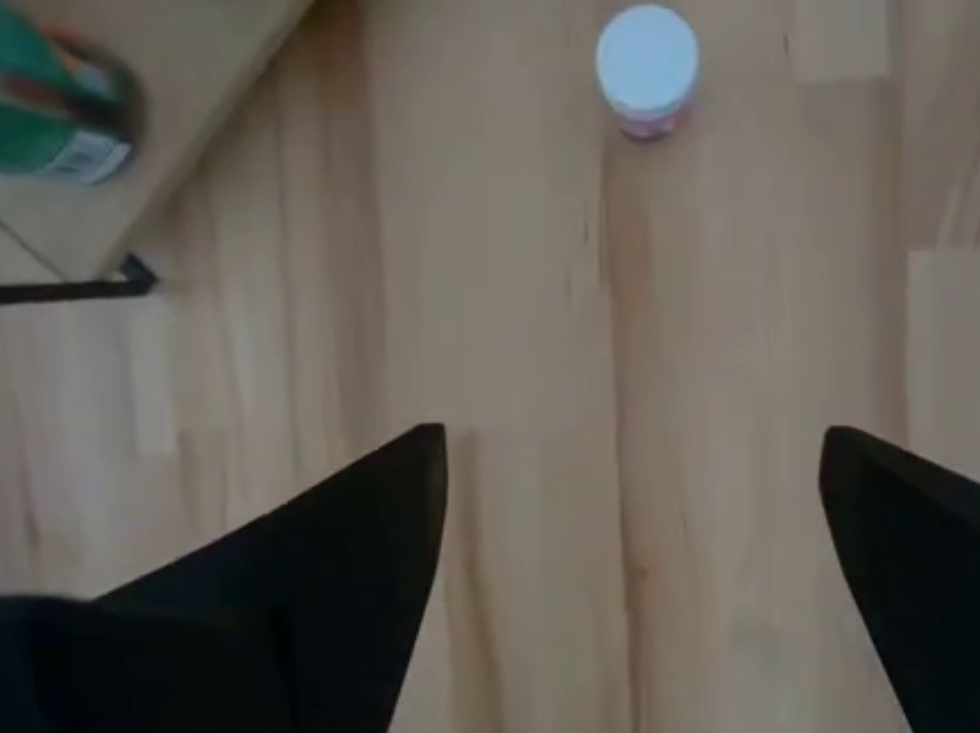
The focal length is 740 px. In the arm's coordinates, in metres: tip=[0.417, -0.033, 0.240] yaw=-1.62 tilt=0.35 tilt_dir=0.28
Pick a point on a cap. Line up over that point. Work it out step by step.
Cap: pixel (650, 41)
Spot straight below the gripper: (665, 369)
Gap right in the picture ≈ -0.004 m
Gap up in the picture ≈ 0.125 m
Picture right, in the arm's axes = (cos(yaw), sin(yaw)) = (cos(-1.62), sin(-1.62)) = (-0.049, -0.999)
Picture up, in the arm's axes = (-sin(yaw), cos(yaw)) = (0.999, -0.049)
Move = gap right * picture right + gap up * picture up = -0.004 * (-0.049, -0.999) + 0.125 * (0.999, -0.049) = (0.125, -0.002) m
Target = tip + move = (0.417, -0.033) + (0.125, -0.002) = (0.542, -0.035) m
Distance to move = sqrt(0.125^2 + (-0.002)^2) = 0.125 m
Lined up before moving (within 0.02 m)? 0.125 >= 0.02, so no
